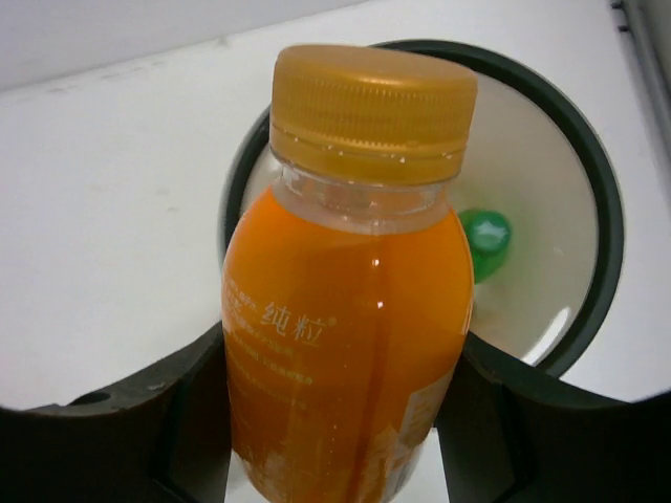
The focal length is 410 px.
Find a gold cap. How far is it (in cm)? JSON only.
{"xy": [362, 114], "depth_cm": 8.0}
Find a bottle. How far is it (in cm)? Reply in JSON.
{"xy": [348, 287], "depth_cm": 8.6}
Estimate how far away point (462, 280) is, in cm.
9.8
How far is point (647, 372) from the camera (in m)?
0.395
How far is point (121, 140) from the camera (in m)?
0.510
